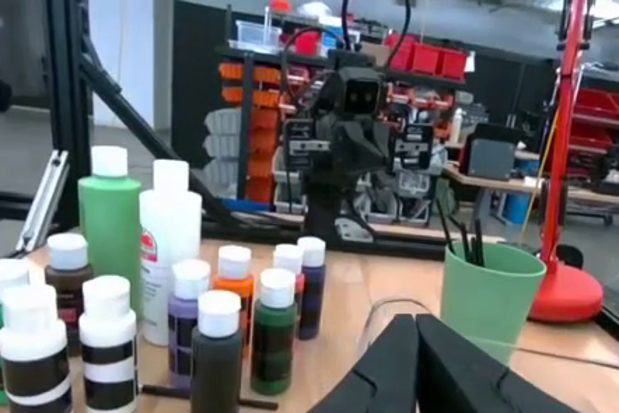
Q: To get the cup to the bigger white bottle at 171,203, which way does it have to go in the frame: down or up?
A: up
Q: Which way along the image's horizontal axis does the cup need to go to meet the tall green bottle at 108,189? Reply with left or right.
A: left
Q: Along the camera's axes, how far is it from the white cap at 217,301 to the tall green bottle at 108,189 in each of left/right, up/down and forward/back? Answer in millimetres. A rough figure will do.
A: 123 left; 86 up; 88 forward
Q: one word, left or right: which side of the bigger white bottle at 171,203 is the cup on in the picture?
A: right
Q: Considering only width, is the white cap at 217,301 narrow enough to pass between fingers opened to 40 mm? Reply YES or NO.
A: YES
